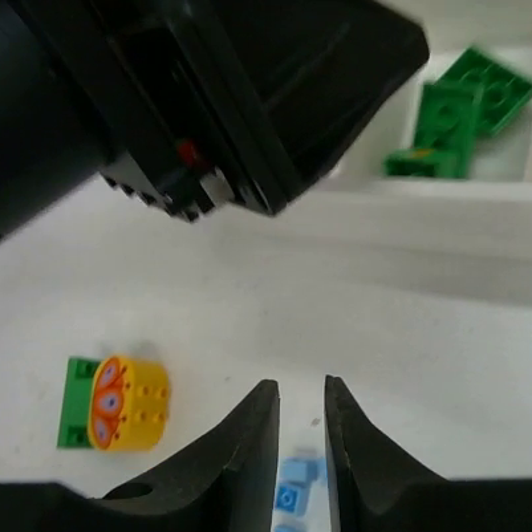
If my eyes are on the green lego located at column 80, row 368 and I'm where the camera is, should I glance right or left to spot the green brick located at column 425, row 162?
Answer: Right.
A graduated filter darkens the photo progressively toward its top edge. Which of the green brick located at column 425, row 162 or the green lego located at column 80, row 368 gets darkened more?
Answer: The green brick.
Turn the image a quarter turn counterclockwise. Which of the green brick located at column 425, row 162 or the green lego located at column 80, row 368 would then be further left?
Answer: The green brick.
